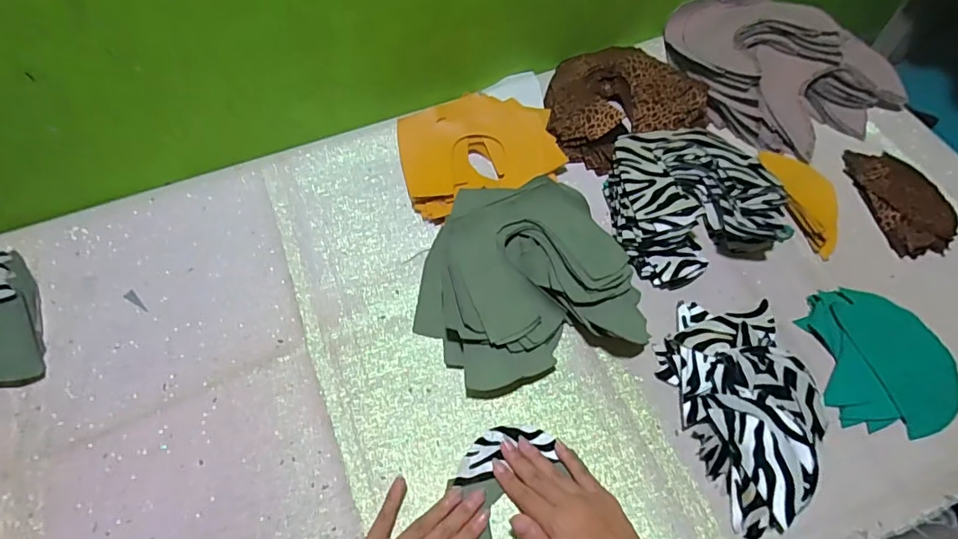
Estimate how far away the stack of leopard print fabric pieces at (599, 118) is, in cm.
67.4
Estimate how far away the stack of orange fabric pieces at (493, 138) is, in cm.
63.8
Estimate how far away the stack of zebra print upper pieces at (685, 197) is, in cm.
57.5
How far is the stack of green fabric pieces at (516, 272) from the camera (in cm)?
53.3
